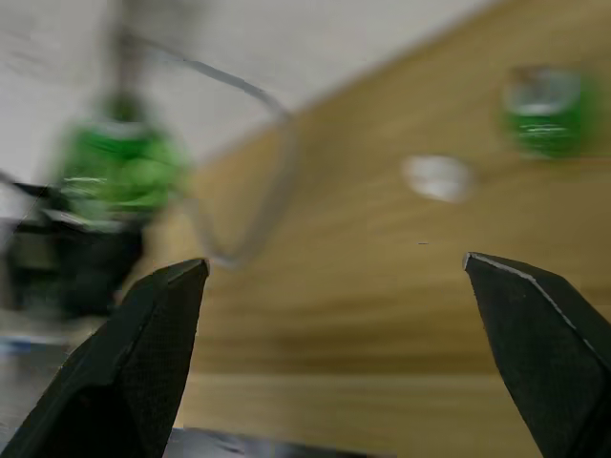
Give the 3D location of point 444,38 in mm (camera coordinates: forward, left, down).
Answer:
(261, -102, -137)

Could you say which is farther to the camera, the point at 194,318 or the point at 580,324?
the point at 194,318

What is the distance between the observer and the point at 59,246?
0.646 feet

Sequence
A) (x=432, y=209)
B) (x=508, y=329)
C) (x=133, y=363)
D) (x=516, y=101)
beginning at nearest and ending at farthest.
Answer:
1. (x=133, y=363)
2. (x=508, y=329)
3. (x=516, y=101)
4. (x=432, y=209)

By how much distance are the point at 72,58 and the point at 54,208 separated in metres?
0.101

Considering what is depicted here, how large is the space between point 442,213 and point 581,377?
19.7cm

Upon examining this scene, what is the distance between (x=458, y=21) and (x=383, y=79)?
65 mm

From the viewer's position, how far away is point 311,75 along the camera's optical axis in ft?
1.035

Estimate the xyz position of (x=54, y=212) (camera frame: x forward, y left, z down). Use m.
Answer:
(0.198, 0.135, -0.009)

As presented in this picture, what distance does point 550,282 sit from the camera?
0.073 meters

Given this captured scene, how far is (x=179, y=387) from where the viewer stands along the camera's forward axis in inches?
3.18

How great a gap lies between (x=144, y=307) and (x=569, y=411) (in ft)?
0.259

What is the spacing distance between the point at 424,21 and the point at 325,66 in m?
0.083

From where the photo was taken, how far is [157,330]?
69 mm

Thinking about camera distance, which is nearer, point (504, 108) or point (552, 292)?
point (552, 292)

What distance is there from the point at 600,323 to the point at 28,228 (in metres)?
0.237

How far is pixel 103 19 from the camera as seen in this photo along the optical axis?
211 millimetres

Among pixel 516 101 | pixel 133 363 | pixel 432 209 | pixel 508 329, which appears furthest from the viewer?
pixel 432 209

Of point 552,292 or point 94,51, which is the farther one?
point 94,51

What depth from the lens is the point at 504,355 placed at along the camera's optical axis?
8.3 cm

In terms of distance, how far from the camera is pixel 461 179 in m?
0.240

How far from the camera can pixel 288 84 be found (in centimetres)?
32.2

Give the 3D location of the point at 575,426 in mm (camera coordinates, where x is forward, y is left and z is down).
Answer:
(62, -47, 34)
